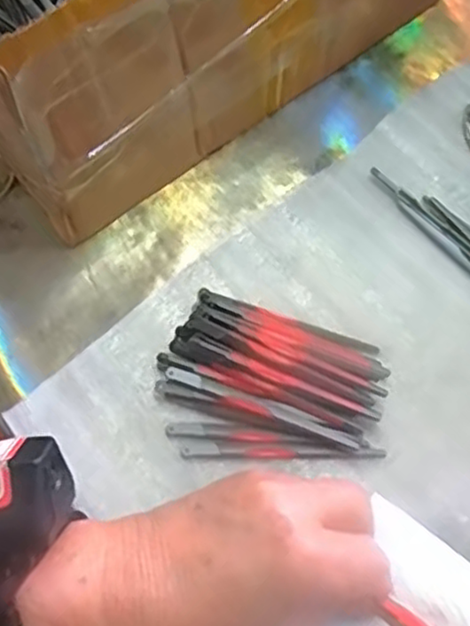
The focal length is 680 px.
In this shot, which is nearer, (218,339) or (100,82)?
(100,82)

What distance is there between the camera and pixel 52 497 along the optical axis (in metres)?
0.232

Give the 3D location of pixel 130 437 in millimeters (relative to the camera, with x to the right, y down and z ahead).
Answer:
(-54, 63, 360)

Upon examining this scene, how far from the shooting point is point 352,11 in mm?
403

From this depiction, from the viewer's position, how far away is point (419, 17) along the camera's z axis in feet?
1.531

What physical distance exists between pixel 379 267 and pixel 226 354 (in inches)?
4.17

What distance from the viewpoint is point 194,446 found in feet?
1.181

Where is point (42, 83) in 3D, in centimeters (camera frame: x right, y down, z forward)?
(-8.6, -10.2, 29.3)

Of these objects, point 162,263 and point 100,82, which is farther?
point 162,263

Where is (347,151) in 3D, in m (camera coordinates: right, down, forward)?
(0.071, -0.103, 0.423)

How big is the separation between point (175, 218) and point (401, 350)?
15.3 centimetres

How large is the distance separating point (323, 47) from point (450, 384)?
0.712 feet

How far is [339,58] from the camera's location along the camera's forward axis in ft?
1.430

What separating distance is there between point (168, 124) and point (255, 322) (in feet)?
0.392

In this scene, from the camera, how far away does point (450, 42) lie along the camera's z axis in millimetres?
460

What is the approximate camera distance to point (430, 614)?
29.6cm

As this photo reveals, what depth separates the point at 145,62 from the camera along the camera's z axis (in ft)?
1.075

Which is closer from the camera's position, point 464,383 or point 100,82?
point 100,82

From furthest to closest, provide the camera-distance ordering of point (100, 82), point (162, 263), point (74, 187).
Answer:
1. point (162, 263)
2. point (74, 187)
3. point (100, 82)

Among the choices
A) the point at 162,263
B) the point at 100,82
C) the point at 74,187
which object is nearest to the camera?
the point at 100,82

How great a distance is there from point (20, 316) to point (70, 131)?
0.386 ft

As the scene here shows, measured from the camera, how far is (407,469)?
0.356m

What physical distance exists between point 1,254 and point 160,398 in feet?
0.429
